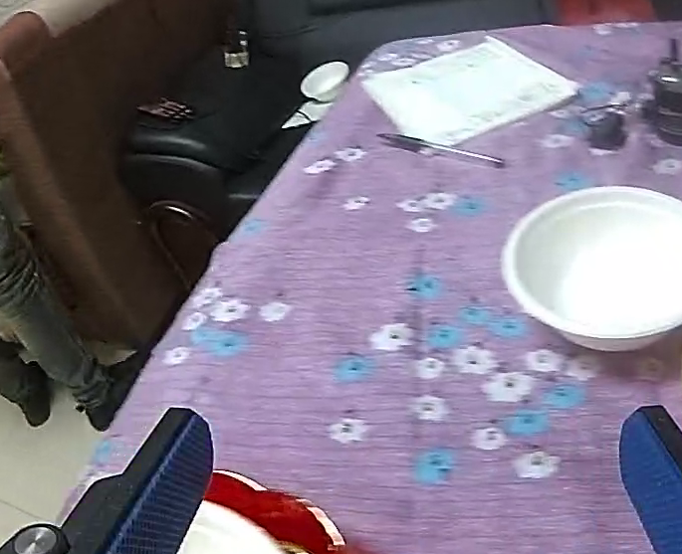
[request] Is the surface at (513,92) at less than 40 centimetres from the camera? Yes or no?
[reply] No
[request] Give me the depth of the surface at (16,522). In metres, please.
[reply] About 1.309 metres
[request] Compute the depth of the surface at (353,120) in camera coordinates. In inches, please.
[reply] About 24.6 inches
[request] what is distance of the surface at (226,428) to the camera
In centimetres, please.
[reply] About 37.2 centimetres
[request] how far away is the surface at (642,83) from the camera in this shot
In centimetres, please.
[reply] About 53.4 centimetres
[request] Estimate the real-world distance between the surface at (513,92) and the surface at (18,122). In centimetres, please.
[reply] About 105.2 centimetres
